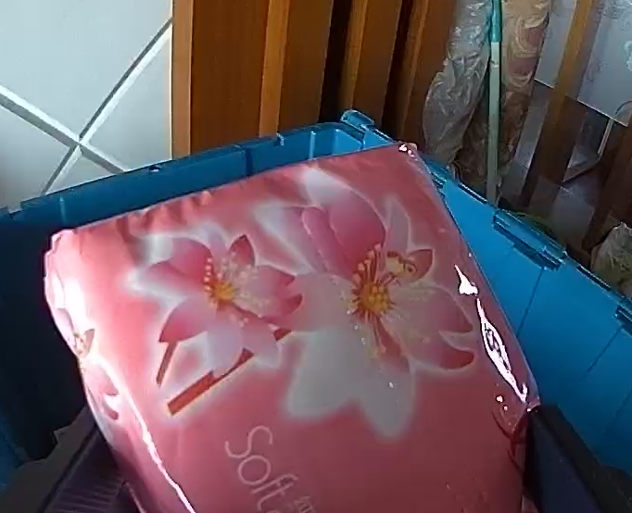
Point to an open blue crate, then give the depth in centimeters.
(618, 340), 36.0 cm
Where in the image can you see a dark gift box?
I can't tell, because I don't see any dark gift box.
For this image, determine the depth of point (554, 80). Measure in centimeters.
Point (554, 80) sits 129.4 cm from the camera.
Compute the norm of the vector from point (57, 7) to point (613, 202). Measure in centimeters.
The estimated distance from point (613, 202) to point (57, 7) is 131.1 cm.
